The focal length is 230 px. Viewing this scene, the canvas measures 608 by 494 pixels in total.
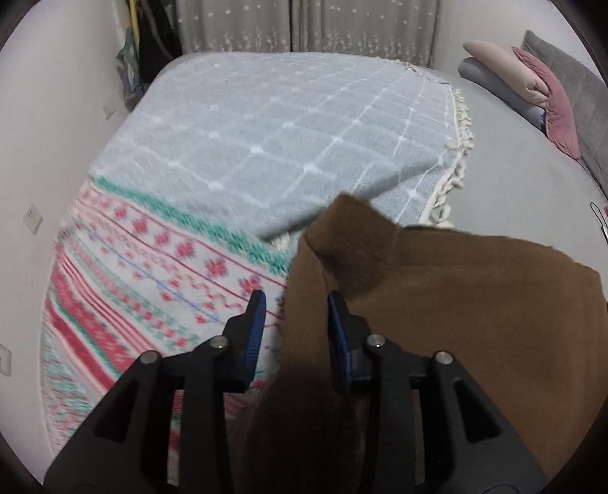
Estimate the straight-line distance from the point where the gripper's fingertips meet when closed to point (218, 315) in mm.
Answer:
48

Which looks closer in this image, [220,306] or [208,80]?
[220,306]

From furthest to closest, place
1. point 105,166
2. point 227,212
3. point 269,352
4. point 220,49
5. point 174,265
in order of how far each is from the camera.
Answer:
point 220,49, point 105,166, point 227,212, point 174,265, point 269,352

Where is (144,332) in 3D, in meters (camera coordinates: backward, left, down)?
(-0.120, 0.096, 0.059)

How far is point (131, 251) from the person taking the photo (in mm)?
149

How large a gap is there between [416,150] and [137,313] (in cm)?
32.5

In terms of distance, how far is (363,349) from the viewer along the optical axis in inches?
2.90

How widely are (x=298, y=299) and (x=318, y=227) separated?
0.160ft

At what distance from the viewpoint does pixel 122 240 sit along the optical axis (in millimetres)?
153

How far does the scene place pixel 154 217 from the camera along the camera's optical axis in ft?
0.553

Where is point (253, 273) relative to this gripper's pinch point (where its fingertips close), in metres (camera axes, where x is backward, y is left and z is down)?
(-0.020, 0.027, -0.013)

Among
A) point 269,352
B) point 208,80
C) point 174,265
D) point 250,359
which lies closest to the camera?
point 250,359

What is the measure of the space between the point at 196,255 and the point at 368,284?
0.118m

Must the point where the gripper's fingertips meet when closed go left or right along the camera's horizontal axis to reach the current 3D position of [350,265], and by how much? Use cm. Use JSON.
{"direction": "right", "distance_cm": 3.6}

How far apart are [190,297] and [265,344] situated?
56mm

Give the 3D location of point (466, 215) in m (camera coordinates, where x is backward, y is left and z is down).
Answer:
(-0.193, -0.175, -0.025)

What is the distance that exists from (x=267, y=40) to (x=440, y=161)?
1.596 metres

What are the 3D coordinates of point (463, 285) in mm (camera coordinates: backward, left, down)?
(-146, -131, 35)

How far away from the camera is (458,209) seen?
0.196m

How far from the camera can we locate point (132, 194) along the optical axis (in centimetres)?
18.1

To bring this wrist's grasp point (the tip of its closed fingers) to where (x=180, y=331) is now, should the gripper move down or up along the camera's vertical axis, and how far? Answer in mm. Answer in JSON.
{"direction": "down", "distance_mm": 21}

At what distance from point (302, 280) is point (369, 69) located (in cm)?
68.5

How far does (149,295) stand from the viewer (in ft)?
0.437

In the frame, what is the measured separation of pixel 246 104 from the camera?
0.326 metres

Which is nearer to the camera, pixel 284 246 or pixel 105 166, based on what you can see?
pixel 284 246

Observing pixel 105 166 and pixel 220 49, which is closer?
pixel 105 166

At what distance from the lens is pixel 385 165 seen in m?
0.224
